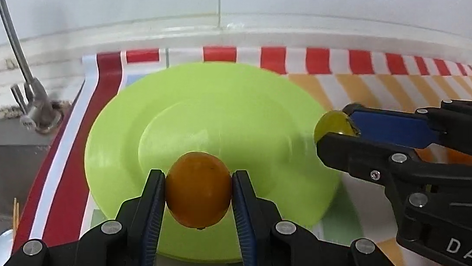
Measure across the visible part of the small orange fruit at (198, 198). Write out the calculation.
Actual size ≈ 3.3 cm
Edge pixels: (198, 151), (198, 228)
Apparent size = 228 − 151 = 77 px
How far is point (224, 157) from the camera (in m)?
0.219
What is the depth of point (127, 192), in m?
0.184
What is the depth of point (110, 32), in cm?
31.6
